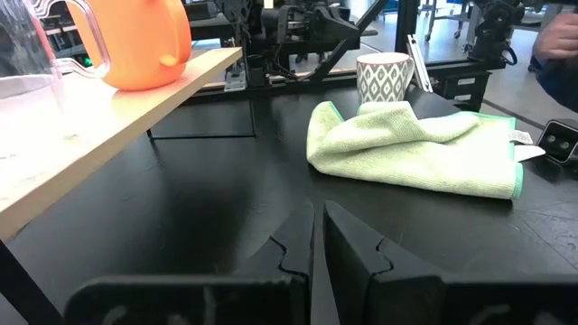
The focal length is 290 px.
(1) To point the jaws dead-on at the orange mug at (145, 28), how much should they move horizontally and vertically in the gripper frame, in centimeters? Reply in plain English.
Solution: Adjust 13.3 cm to the left and 8.0 cm up.
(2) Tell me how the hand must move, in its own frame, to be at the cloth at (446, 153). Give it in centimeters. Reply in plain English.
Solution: The hand-frame displacement from the fingertips to the cloth at (446, 153) is 18.0 cm to the right, 5.4 cm down and 24.5 cm forward.
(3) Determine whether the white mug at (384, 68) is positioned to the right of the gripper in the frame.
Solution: Yes
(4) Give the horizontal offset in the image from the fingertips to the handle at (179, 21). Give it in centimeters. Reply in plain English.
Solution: My estimate is 10.8 cm to the left.
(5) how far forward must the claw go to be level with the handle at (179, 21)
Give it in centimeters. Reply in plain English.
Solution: Around 18.2 cm forward.
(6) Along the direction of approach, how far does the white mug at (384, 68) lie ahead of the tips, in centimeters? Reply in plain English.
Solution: Around 38.1 cm forward.
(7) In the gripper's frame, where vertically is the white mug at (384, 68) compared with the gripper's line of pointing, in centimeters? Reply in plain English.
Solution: 4.3 cm up.
